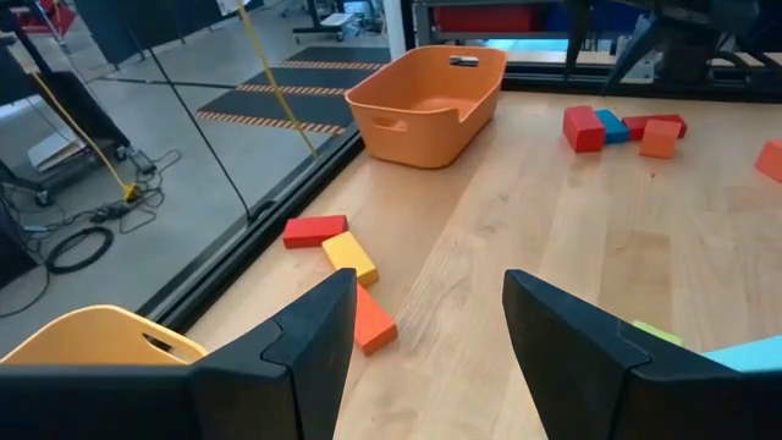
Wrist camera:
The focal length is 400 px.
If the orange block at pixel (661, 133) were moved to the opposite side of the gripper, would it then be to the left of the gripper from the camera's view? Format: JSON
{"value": "yes"}
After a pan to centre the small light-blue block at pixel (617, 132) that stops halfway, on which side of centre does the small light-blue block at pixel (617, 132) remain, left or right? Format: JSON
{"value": "right"}
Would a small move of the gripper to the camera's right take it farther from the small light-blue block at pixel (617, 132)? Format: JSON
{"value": "no"}
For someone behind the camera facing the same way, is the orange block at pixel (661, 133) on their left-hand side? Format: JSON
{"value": "no"}
